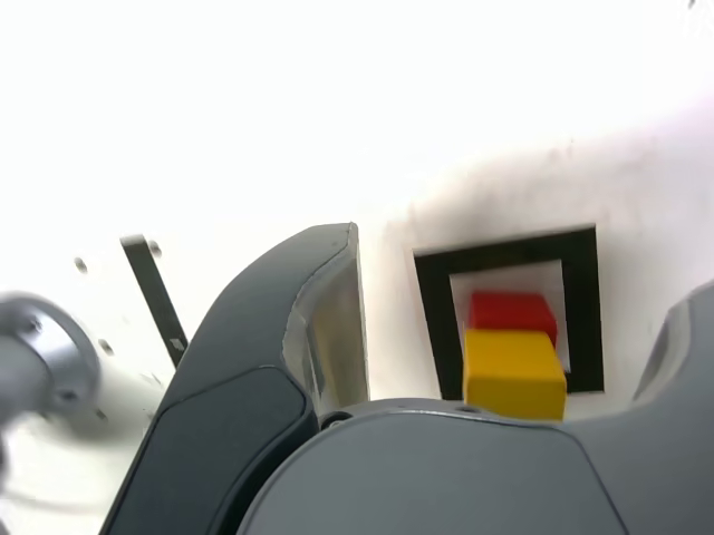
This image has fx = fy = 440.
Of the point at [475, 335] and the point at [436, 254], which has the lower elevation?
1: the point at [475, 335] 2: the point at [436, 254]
2
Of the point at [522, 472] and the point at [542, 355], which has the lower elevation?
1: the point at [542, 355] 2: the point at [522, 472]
1
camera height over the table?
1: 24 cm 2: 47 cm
1
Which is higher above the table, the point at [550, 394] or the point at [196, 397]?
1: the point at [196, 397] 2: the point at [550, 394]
1
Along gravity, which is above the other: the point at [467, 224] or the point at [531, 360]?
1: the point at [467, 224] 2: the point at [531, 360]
2
